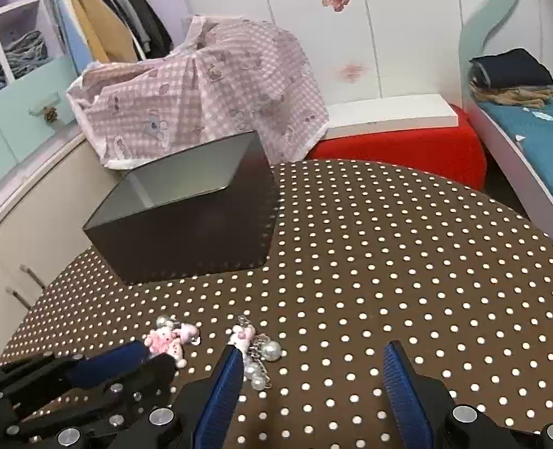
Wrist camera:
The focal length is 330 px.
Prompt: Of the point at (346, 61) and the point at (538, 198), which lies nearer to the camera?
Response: the point at (538, 198)

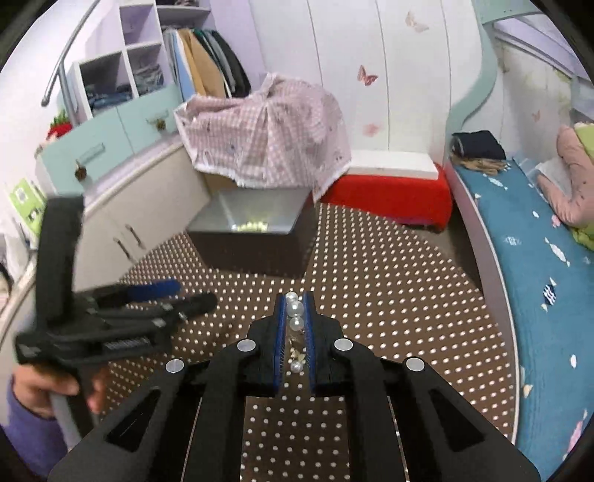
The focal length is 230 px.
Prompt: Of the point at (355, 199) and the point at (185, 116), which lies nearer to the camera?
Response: the point at (185, 116)

